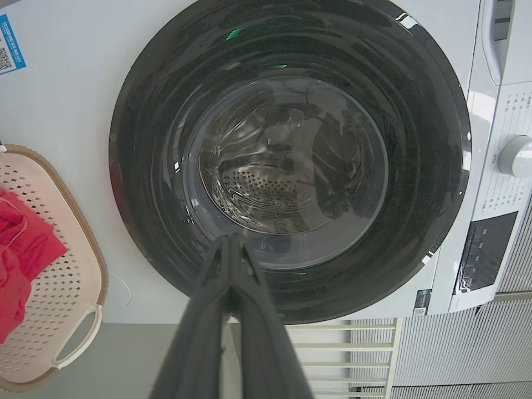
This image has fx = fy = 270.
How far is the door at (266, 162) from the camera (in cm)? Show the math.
Actual size ≈ 42.8 cm
Endpoints: (110, 162), (461, 162)
Apparent size = 461 - 110 = 351 px
Distance = focal length × actual size / apparent size = 270 × 42.8 / 351 = 32.9 cm
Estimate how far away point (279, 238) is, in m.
0.455
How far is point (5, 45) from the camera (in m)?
0.345
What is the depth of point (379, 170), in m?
0.351
